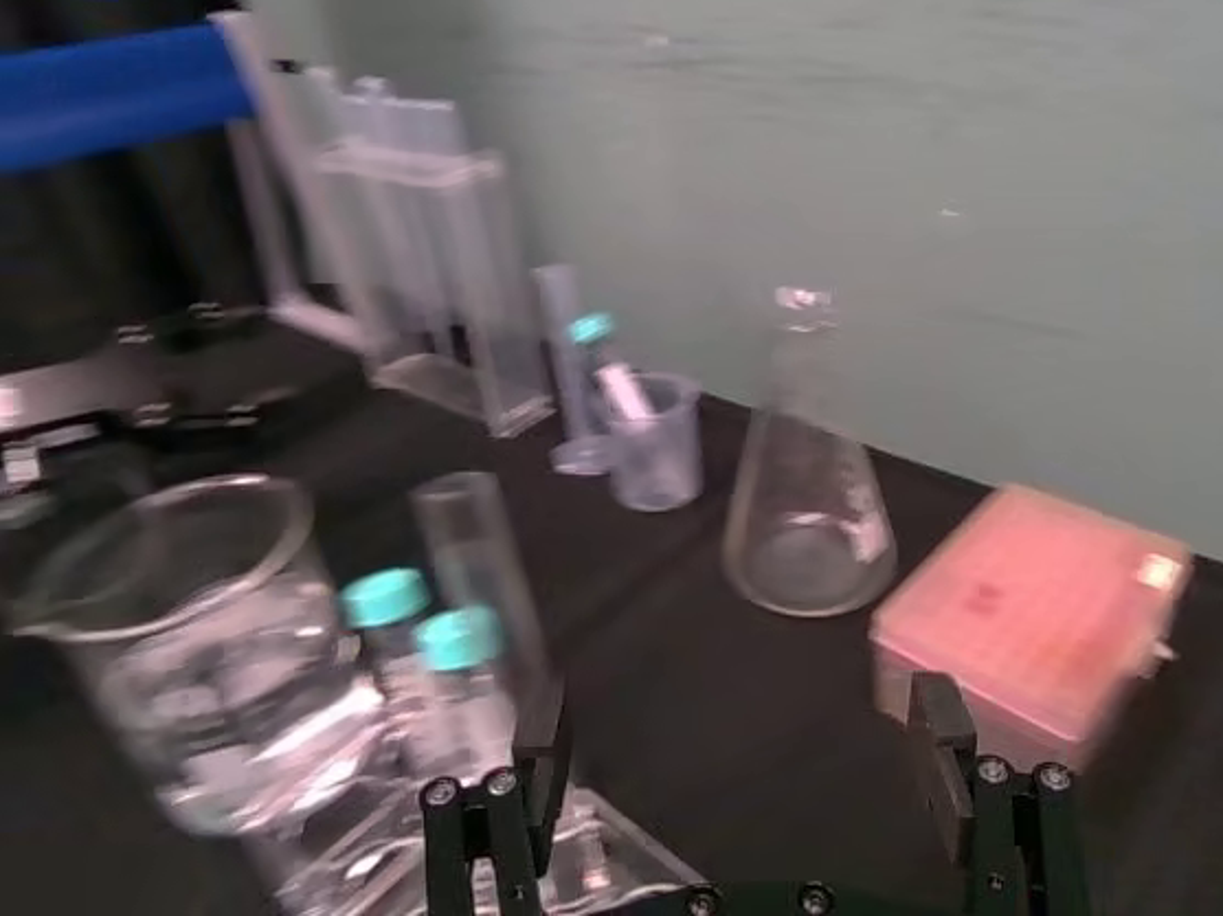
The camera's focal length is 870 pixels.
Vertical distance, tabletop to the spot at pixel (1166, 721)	0 millimetres.
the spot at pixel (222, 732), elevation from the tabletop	69 millimetres.
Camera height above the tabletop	314 millimetres.
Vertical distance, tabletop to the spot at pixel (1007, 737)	29 millimetres.
